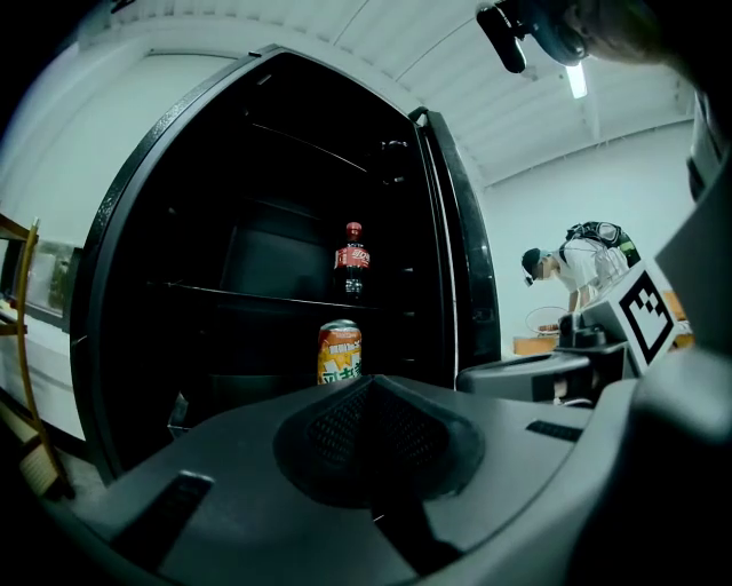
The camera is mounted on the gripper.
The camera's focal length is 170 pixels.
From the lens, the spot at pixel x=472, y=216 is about 0.214 metres away.
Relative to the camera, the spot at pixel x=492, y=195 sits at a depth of 2.117 metres.
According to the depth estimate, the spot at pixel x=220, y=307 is 0.299 metres from the camera.
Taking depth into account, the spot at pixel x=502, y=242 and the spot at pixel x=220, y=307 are 2.806 metres apart.
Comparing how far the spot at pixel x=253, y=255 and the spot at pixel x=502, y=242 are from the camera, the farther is the spot at pixel x=502, y=242.
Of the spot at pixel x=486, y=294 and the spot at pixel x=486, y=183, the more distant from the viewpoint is the spot at pixel x=486, y=183.
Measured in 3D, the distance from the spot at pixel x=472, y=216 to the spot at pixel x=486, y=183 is 3.048 metres.
